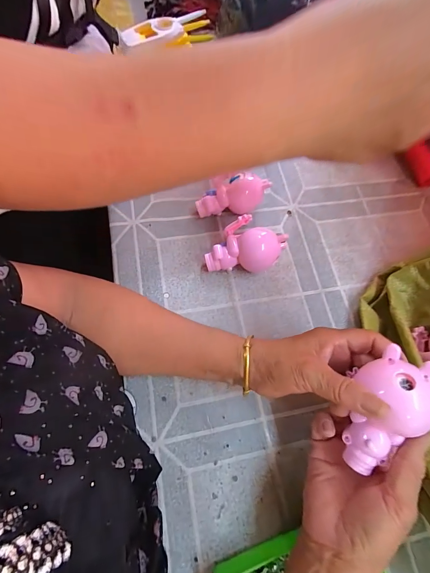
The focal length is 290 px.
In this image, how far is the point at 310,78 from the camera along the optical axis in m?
0.117

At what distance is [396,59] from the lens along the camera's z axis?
115mm

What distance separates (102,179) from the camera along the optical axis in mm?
138

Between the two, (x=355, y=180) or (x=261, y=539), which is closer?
(x=261, y=539)

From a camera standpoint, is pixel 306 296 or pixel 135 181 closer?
pixel 135 181

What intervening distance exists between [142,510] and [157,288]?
22.1 centimetres

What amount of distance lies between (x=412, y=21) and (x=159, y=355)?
0.272m

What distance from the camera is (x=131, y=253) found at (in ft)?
1.234

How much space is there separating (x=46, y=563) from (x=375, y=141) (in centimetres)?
24.2

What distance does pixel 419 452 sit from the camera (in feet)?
0.693

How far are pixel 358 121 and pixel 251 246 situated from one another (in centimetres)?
21.6

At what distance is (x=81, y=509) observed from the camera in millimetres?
168

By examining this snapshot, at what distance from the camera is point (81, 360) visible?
0.211 m

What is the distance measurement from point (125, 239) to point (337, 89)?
31.3 centimetres

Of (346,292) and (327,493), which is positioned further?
(346,292)

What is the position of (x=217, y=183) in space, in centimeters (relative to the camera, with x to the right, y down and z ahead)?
(0.3, -13.5, 37.5)

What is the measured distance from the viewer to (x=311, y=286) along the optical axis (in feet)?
1.243

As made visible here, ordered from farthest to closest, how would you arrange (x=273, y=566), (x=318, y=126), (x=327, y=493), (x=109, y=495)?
(x=273, y=566) → (x=327, y=493) → (x=109, y=495) → (x=318, y=126)

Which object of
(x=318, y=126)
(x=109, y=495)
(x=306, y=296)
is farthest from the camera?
(x=306, y=296)

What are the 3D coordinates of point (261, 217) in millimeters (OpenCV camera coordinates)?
(67, -100, 414)

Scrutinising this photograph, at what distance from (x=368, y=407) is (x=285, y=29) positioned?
0.227m

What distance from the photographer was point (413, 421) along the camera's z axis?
21.3 centimetres

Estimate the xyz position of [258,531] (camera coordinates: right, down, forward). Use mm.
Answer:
(42, 238, 280)
